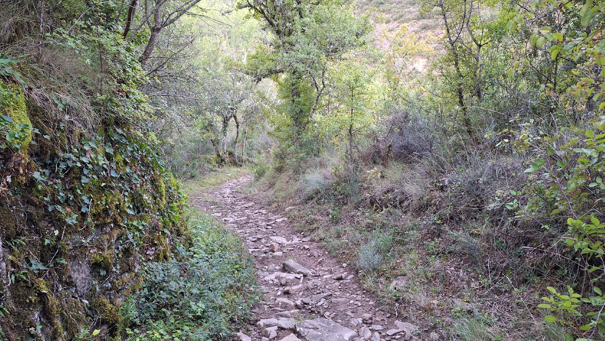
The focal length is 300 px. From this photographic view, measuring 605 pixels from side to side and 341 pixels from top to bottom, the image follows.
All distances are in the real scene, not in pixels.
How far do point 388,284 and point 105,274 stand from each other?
12.0 feet

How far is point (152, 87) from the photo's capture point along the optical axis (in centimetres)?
620

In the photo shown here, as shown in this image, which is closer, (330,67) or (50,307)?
(50,307)

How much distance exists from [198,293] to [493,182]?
14.6 ft

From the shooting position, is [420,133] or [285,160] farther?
[285,160]

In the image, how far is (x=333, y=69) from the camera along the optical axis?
30.2ft

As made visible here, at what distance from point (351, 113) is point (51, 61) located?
21.8ft

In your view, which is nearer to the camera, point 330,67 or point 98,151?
point 98,151

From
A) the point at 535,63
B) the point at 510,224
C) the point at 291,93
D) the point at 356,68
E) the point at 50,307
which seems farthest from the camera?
the point at 291,93

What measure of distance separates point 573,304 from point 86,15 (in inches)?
294

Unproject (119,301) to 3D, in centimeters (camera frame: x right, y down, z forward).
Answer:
(-192, 138, 314)

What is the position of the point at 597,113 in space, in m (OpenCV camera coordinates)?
(3.26, -0.63, 3.30)

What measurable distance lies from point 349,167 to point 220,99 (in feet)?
12.1

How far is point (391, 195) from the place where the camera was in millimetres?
6320

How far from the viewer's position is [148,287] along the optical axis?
359 cm

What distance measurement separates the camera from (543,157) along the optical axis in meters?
3.20

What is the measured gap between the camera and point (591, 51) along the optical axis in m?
1.54

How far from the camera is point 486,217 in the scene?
4312mm

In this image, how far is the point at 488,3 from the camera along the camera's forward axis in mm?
5699

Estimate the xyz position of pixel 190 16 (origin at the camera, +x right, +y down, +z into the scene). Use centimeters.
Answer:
(-358, -492, 955)

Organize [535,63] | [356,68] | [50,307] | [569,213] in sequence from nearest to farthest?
[50,307]
[569,213]
[535,63]
[356,68]

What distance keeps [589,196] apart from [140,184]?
17.3 feet

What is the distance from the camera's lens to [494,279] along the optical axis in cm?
374
